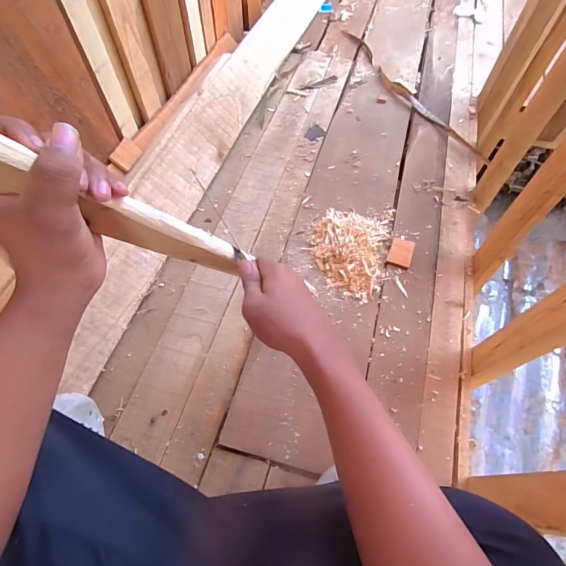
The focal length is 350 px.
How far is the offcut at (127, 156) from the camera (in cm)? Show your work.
Endpoints: (133, 141), (114, 165)
True size: about 6.0 cm
Apparent size = sqrt((133 - 114)^2 + (165 - 141)^2) = 31 px
Distance = focal length * true size / apparent size = 350 * 6.0 / 31 = 67.7 cm
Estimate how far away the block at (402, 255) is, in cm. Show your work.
Endpoints: (405, 239), (397, 267)
True size: about 5.6 cm
Apparent size = sqrt((405 - 397)^2 + (267 - 239)^2) = 29 px
Distance = focal length * true size / apparent size = 350 * 5.6 / 29 = 67.6 cm
